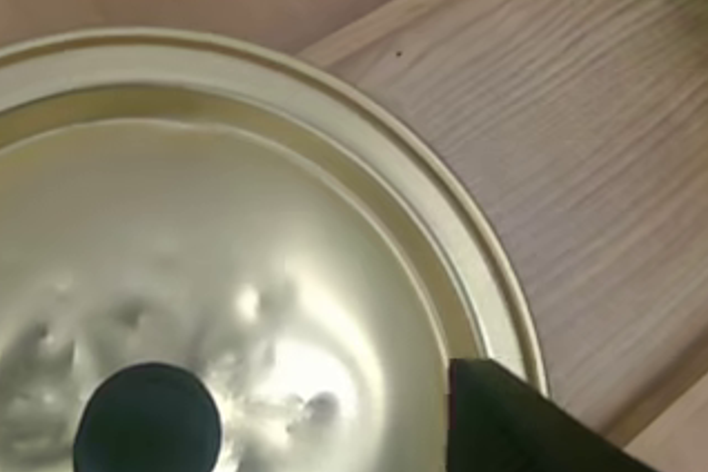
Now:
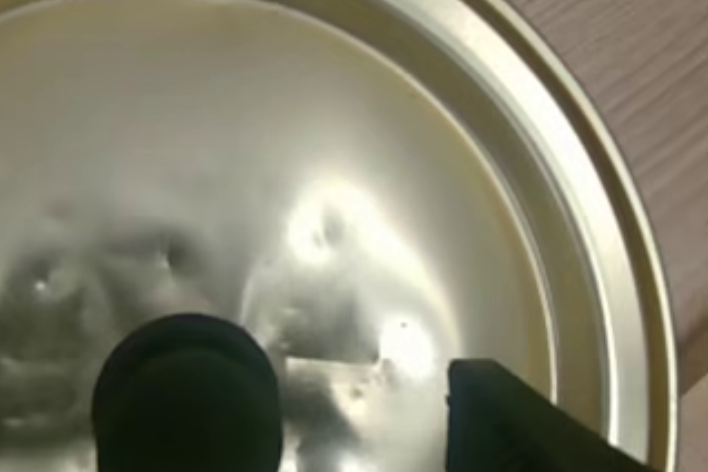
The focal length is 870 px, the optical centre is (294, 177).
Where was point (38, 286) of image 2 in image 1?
[41, 342]
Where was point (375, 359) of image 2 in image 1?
[301, 401]
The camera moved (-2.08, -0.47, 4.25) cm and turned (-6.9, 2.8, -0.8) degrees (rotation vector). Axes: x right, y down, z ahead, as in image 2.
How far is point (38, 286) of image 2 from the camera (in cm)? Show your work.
Same point in image 1: (41, 342)
Lens distortion: small
Corrected for the turn = (41, 342) rotated by (6.9, -2.8, 0.8) degrees = (-3, 233)
Disparity in y = 233 - 286 = -53 px
Pixels from centre = 233 - 177 = 56 px
Depth = (focal length · move down - pixels from centre · move ahead) / disparity = (870 · (-0.47) - 56 · 4.25) / (-53) = (-408.9 - 238) / (-53) = -646.9 / (-53) = 12.2 cm
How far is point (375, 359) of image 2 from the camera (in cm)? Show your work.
Same point in image 1: (301, 401)
Lens distortion: small
Corrected for the turn = (301, 401) rotated by (6.9, -2.8, 0.8) degrees = (256, 292)
Disparity in x = 256 - 375 = -119 px
Pixels from centre = 256 - 294 = -38 px
Depth = (focal length · move right - pixels from centre · move ahead) / disparity = (870 · (-2.08) - (-38) · 4.25) / (-119) = (-1809.6 - (-161.5)) / (-119) = -1648.1 / (-119) = 13.8 cm
